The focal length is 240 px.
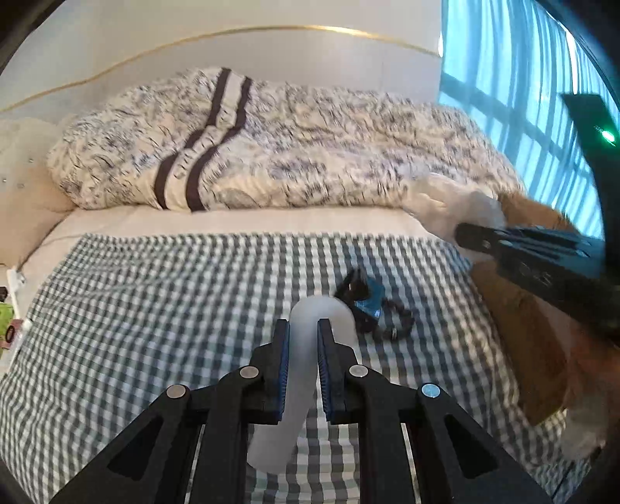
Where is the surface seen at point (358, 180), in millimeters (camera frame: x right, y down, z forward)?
(112, -165, 432)

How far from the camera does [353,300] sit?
0.24 meters

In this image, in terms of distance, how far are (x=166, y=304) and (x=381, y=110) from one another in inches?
30.58

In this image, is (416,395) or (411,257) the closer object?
(416,395)

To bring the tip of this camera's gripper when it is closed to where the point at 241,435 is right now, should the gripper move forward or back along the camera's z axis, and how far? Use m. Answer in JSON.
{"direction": "back", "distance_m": 0.080}

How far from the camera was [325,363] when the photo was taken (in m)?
0.09

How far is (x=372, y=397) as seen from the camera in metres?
0.06

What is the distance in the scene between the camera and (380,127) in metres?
0.62

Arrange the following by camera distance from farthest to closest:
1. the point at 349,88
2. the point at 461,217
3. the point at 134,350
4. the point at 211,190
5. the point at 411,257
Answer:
the point at 349,88, the point at 211,190, the point at 411,257, the point at 134,350, the point at 461,217

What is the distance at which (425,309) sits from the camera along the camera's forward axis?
27.2cm

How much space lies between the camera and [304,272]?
32.0cm

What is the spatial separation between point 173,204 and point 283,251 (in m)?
0.29

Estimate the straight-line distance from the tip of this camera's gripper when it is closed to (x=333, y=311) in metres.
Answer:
0.02

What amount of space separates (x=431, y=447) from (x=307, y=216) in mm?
416

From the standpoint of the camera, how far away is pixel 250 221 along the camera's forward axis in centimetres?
42.2

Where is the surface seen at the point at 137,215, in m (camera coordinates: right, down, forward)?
(-0.379, -0.117, 0.452)

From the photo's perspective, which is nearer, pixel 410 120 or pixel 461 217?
pixel 461 217

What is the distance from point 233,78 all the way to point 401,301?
86.4 centimetres

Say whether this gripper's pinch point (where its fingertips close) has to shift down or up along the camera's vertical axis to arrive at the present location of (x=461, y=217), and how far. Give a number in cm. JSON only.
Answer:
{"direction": "up", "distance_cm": 7.2}

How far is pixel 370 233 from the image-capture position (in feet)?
1.29

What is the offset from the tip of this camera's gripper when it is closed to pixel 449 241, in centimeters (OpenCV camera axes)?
(12.2, -5.5, 3.7)

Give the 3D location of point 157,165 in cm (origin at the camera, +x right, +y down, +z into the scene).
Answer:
(-32.7, -23.0, 44.3)

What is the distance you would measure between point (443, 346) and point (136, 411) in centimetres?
34.0

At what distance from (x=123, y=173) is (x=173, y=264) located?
1.118 ft

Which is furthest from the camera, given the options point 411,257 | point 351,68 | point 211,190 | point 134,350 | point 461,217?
point 351,68

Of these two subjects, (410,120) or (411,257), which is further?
(410,120)

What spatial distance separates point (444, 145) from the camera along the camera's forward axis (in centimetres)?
52.5
